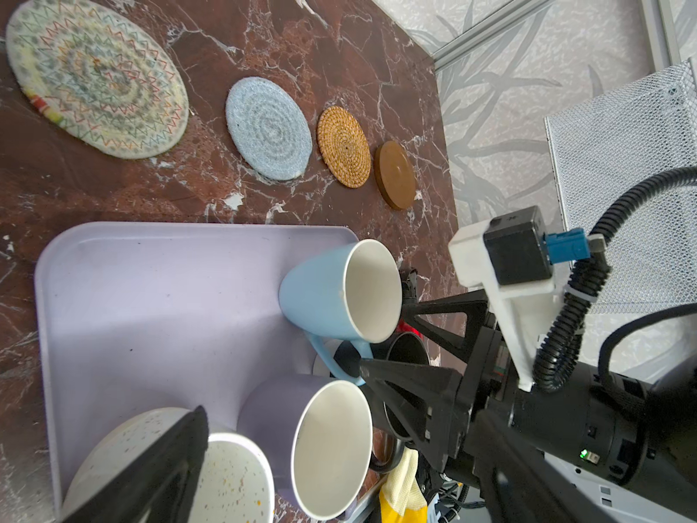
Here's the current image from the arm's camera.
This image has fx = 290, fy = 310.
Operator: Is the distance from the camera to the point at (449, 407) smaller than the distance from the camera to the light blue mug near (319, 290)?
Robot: yes
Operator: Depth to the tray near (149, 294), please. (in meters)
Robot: 0.216m
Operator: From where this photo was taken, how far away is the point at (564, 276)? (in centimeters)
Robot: 16.6cm
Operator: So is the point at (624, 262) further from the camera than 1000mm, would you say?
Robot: no
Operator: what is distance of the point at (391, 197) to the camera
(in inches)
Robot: 18.8in
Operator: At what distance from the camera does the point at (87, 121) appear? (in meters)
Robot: 0.198m
